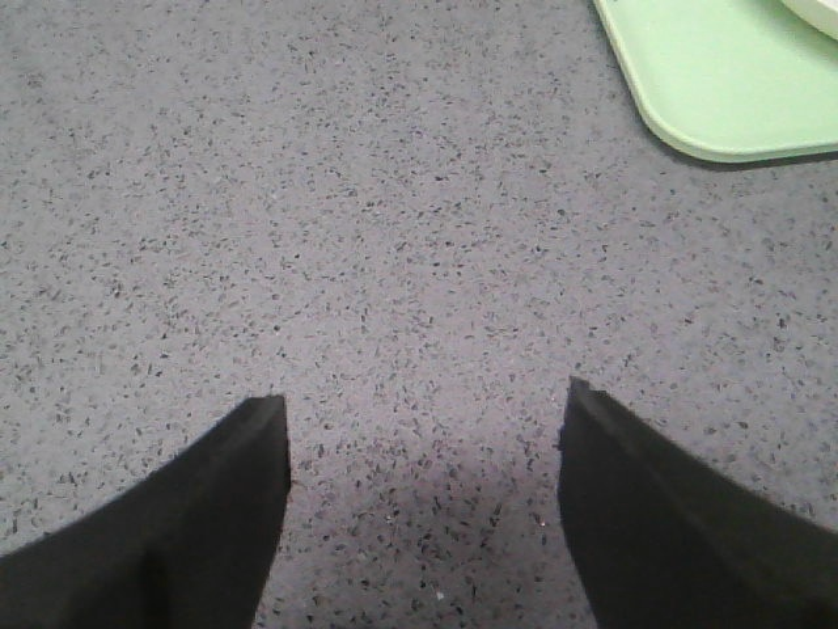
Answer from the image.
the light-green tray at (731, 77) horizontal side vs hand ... Right
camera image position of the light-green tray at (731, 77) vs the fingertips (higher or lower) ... Higher
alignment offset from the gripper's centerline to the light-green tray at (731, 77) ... 147 mm right; 57 mm up
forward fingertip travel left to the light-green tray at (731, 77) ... 216 mm
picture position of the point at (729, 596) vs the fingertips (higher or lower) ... Lower
